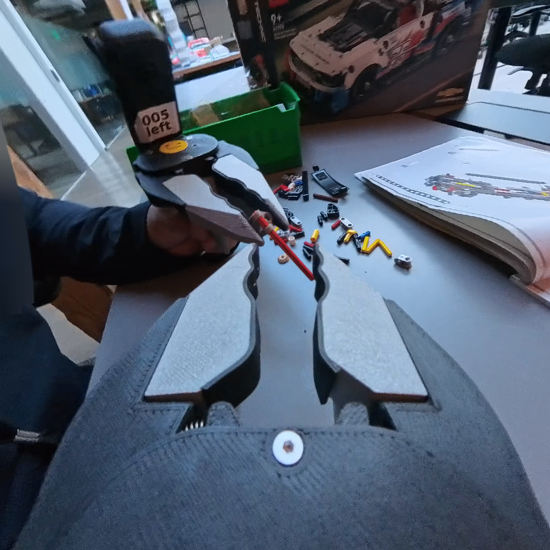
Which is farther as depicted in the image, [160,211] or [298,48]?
[298,48]

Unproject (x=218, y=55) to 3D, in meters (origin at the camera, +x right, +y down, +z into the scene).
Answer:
(-0.577, -2.293, 2.674)

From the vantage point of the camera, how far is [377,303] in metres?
0.09

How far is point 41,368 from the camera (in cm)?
24.1

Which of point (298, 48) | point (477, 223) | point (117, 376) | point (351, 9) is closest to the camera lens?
point (117, 376)

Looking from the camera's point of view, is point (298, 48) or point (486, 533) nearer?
point (486, 533)

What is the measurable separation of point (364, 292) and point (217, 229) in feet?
0.41

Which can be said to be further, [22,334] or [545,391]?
[22,334]

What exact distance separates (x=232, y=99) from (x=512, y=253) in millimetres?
567

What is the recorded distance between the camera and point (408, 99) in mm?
519

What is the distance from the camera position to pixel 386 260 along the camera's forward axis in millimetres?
252

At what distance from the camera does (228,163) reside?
22.2 cm

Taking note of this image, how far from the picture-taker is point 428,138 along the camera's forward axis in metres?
0.42

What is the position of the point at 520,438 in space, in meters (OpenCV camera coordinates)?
(0.135, 0.089, 0.135)

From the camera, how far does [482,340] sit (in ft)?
0.57

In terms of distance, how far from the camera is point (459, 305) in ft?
0.65

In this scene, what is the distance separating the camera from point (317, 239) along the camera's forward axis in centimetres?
30.2

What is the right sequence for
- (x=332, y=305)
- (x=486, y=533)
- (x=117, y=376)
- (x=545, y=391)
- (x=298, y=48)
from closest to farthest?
1. (x=486, y=533)
2. (x=117, y=376)
3. (x=332, y=305)
4. (x=545, y=391)
5. (x=298, y=48)

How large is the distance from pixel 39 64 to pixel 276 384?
18.406ft

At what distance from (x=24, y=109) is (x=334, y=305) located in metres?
5.33

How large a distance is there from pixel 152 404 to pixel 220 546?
0.03 m

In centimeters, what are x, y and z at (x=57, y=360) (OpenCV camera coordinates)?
(-20.9, 8.3, 26.2)

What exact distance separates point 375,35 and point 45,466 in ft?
2.45
